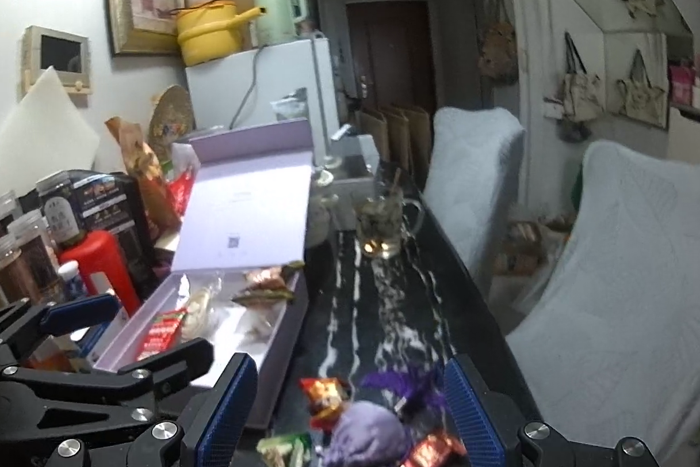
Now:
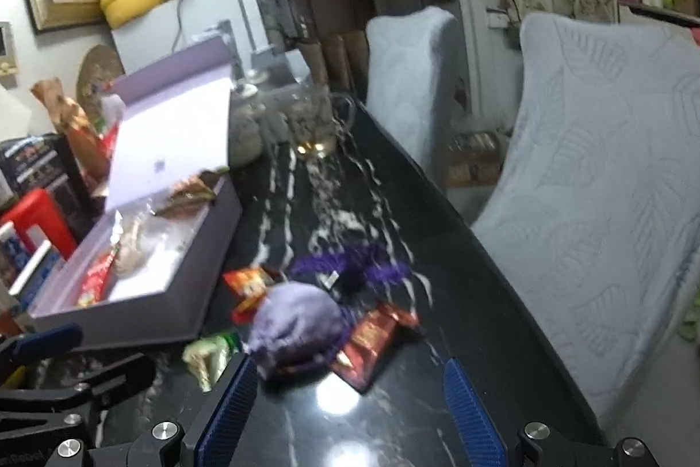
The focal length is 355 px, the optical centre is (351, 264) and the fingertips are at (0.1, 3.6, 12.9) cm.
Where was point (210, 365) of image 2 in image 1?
[288, 465]
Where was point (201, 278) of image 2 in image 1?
[274, 373]
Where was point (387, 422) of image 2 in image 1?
out of view
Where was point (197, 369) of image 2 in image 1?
[274, 464]
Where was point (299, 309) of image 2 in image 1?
[375, 431]
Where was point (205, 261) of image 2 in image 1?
[278, 357]
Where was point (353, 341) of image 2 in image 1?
[413, 459]
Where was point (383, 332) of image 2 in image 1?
[439, 455]
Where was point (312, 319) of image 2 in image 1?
[384, 441]
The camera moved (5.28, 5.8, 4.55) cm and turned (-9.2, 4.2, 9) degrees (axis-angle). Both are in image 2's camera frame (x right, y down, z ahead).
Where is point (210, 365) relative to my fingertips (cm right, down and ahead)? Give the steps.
Same point in image 1: (288, 465)
Lens distortion: too large to triangulate
Estimated depth ≈ 23.4 cm
Right of the camera ≈ -10.1 cm
Down from the camera ≈ 7.3 cm
From the fingertips = (right, down, depth) − fingertips = (-10.1, 7.3, 23.4) − (0.1, 3.6, 12.9) = (-10.2, 3.7, 10.5) cm
If I closed now, would that point be between the fingertips? no
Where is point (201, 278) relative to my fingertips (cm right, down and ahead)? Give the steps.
Same point in image 1: (274, 373)
Lens distortion: too large to triangulate
Estimated depth ≈ 32.2 cm
Right of the camera ≈ -14.5 cm
Down from the camera ≈ 1.4 cm
From the fingertips = (right, down, depth) − fingertips = (-14.5, 1.4, 32.2) − (0.1, 3.6, 12.9) = (-14.6, -2.2, 19.3) cm
If I closed now, would that point be between the fingertips? no
